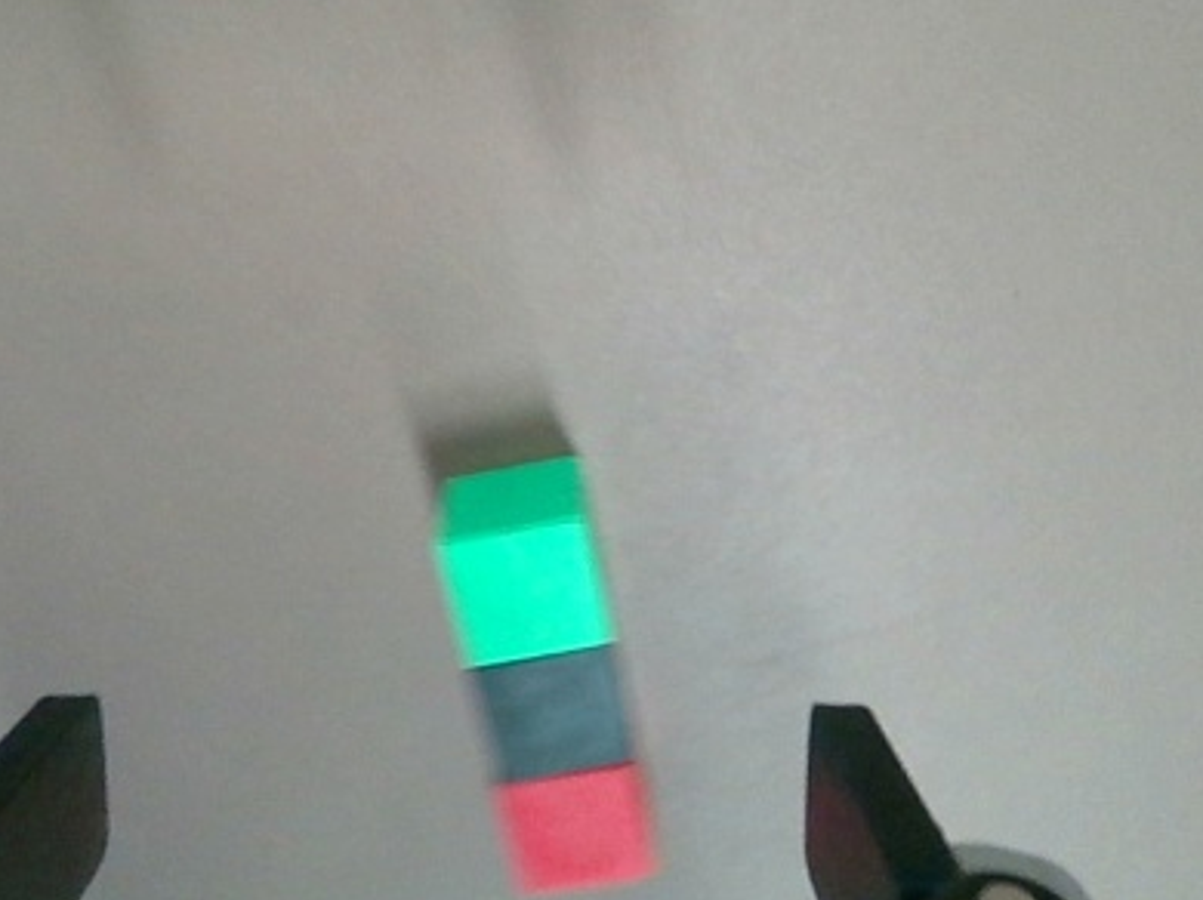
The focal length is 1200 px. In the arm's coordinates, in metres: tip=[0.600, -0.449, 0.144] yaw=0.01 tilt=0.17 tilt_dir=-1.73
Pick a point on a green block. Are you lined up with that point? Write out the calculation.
Green block: pixel (513, 537)
Where the gripper would land: (509, 423)
Error right in the picture ≈ 0.003 m
Error up in the picture ≈ -0.012 m
Picture right, in the arm's axes = (cos(yaw), sin(yaw)) = (cos(0.01), sin(0.01)) = (1.000, 0.010)
Picture up, in the arm's axes = (-sin(yaw), cos(yaw)) = (-0.010, 1.000)
Move = error right × picture right + error up × picture up = 0.003 × (1.000, 0.010) + (-0.012) × (-0.010, 1.000) = (0.003, -0.012) m
Target = tip + move = (0.600, -0.449) + (0.003, -0.012) = (0.603, -0.461) m
Distance to move = √(0.003² + (-0.012)²) = 0.012 m
Lined up (within 0.02 m)? 0.012 < 0.02, so yes
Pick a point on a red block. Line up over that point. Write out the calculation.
Red block: pixel (575, 830)
Where the gripper would land: (509, 423)
Error right in the picture ≈ 0.015 m
Error up in the picture ≈ -0.095 m
Picture right, in the arm's axes = (cos(yaw), sin(yaw)) = (cos(0.01), sin(0.01)) = (1.000, 0.010)
Picture up, in the arm's axes = (-sin(yaw), cos(yaw)) = (-0.010, 1.000)
Move = error right × picture right + error up × picture up = 0.015 × (1.000, 0.010) + (-0.095) × (-0.010, 1.000) = (0.016, -0.095) m
Target = tip + move = (0.600, -0.449) + (0.016, -0.095) = (0.616, -0.544) m
Distance to move = √(0.016² + (-0.095)²) = 0.096 m
Lined up before the move (within 0.02 m)? 0.096 ≥ 0.02, so no
